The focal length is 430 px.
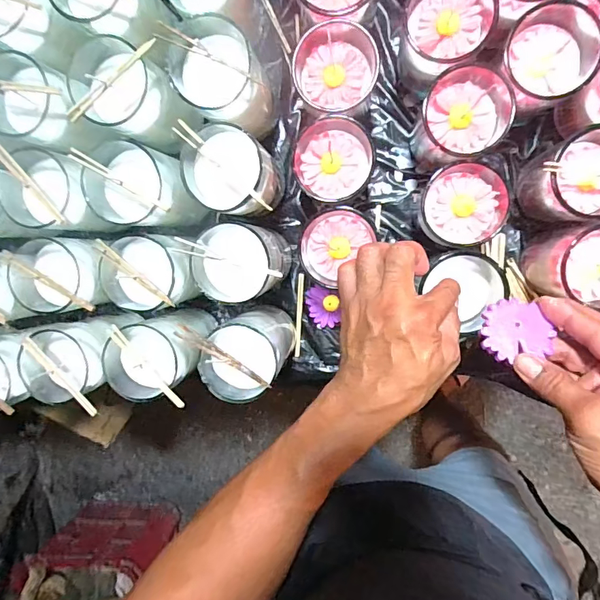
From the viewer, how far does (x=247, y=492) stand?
1.046ft

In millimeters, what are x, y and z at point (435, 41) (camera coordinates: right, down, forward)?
(113, -216, 359)

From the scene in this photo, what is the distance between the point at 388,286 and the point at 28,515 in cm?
150.3

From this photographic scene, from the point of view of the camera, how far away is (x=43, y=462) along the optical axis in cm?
132.2

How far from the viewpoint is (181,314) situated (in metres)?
0.443

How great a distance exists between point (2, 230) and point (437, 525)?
1.651 ft

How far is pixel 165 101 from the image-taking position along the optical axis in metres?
0.373

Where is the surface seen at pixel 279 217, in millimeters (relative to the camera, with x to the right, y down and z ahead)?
(-21, -88, 458)

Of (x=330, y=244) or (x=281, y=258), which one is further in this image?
(x=281, y=258)

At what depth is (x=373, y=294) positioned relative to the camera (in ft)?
1.069

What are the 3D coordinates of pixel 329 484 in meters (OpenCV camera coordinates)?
(0.022, 0.140, 0.326)

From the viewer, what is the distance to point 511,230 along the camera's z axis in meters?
0.437

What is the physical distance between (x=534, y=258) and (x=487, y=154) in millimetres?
115

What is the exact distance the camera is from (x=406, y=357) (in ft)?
1.004

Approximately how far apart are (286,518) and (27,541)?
4.721 feet

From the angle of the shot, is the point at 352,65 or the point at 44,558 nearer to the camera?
the point at 352,65

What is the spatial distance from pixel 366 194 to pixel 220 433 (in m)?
1.045

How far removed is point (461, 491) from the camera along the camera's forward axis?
49.8 cm

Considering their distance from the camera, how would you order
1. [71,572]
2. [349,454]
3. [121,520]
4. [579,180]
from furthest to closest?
[121,520] > [71,572] > [579,180] > [349,454]

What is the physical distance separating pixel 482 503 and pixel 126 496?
3.799 feet

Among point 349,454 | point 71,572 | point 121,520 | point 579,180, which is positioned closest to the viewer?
point 349,454

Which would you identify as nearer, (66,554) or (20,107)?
(20,107)

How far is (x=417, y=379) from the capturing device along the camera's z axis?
305 mm
